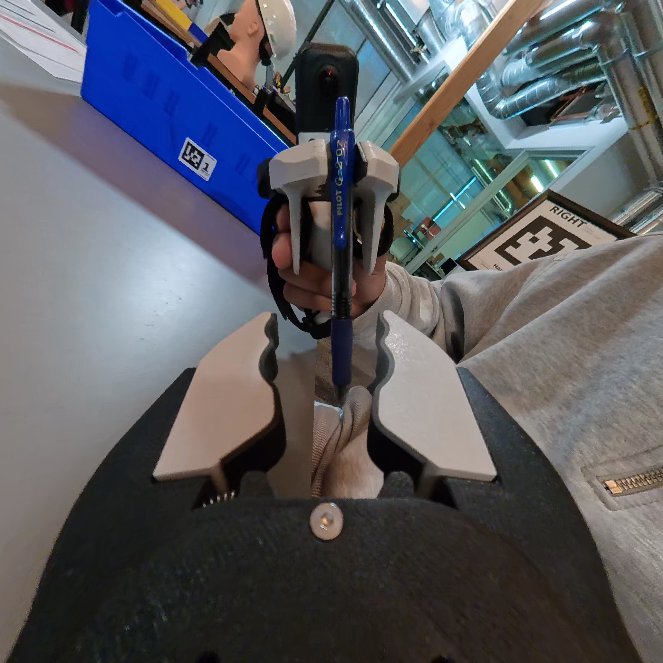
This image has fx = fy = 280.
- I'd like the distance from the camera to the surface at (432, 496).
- Around 65 mm
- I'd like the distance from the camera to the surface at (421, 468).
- Around 64 mm
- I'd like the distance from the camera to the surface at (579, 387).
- Around 213 mm
